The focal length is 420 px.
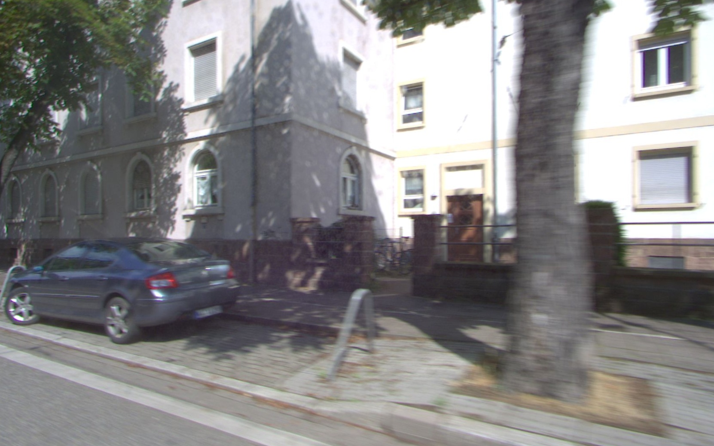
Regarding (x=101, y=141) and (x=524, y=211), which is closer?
(x=524, y=211)

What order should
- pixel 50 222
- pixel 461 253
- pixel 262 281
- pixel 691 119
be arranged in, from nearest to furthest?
pixel 262 281 → pixel 691 119 → pixel 461 253 → pixel 50 222

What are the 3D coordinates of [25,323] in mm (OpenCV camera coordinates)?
(-5728, 1669, 7090)

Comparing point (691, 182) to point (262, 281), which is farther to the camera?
point (691, 182)

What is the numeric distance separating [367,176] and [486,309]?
283 inches

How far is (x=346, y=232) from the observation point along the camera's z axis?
9.56 metres

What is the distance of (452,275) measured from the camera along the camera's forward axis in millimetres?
8334

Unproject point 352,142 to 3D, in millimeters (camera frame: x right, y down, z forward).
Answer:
(-157, -2350, 12796)

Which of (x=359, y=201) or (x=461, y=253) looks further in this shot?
(x=461, y=253)

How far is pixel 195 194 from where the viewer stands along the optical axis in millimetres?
12415

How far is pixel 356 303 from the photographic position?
830 centimetres

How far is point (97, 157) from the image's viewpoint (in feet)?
48.5

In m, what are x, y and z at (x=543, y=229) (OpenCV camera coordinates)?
(1.49, 0.05, 3.43)

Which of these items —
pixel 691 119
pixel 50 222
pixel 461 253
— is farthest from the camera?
pixel 50 222

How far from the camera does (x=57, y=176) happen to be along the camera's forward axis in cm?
1619

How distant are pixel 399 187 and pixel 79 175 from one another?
38.9ft

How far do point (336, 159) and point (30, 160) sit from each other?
14228 mm

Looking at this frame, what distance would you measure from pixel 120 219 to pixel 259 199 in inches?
248

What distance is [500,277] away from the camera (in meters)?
7.92

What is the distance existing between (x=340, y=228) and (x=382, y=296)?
2.14m

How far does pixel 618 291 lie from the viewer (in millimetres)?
6916

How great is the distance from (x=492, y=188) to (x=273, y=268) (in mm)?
7604

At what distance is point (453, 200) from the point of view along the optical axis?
47.8 feet
